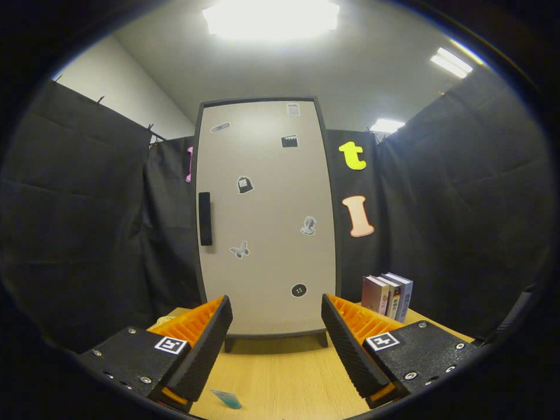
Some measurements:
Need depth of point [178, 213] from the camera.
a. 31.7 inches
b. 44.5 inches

b

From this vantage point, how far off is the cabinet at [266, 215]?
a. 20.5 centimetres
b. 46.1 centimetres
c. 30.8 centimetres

b

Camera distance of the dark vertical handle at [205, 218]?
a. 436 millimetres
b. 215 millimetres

a

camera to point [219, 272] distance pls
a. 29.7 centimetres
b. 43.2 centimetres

b

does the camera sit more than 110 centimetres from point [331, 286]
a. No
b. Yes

a

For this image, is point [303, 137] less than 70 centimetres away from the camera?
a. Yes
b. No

a

